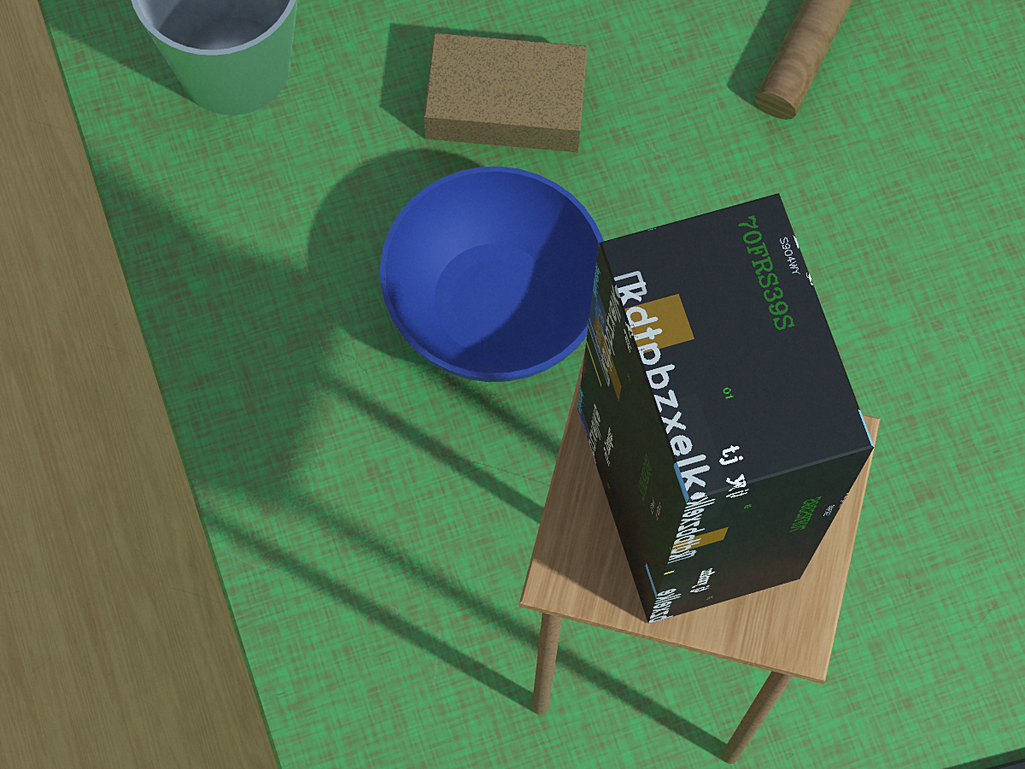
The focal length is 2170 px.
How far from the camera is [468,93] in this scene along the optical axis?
1183 mm

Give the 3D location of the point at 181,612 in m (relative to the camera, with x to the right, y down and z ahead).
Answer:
(-0.266, 0.183, 1.743)

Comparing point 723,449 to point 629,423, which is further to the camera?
point 629,423

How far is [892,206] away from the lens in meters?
1.196

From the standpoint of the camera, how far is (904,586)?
44.27 inches

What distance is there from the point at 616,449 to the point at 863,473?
0.405ft

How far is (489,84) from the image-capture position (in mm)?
1185

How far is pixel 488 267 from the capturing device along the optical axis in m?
1.176

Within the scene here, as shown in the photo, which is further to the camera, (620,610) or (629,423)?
(620,610)

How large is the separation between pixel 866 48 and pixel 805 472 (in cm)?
58.1

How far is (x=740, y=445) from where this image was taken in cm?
69.6

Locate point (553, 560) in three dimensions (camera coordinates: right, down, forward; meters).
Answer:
(0.016, 0.070, 0.862)

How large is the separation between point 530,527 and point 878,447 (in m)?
0.190

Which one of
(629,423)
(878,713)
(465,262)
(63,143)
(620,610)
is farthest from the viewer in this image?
(63,143)

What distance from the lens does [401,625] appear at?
1.114 metres

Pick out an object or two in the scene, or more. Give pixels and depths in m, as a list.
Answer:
- bowl (491, 273): 1.175 m

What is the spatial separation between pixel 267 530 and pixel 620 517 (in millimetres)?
331

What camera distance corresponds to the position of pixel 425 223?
1161 millimetres
